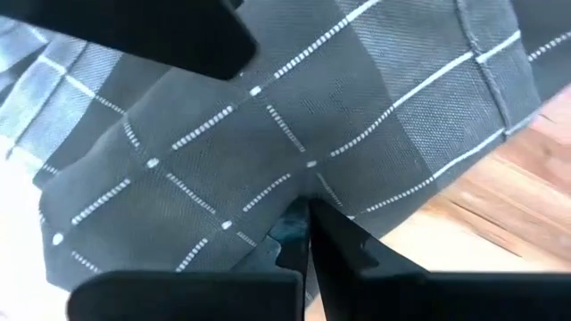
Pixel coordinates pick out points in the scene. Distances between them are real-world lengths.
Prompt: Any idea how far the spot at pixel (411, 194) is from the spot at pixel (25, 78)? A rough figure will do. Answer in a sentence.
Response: Going straight from the spot at pixel (411, 194) to the spot at pixel (25, 78) covers 6 in.

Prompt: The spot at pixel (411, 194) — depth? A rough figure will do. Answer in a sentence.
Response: From the viewpoint of this photo, the spot at pixel (411, 194) is 4 in away.

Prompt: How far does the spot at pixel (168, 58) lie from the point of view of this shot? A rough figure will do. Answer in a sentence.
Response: From the viewpoint of this photo, the spot at pixel (168, 58) is 3 in away.

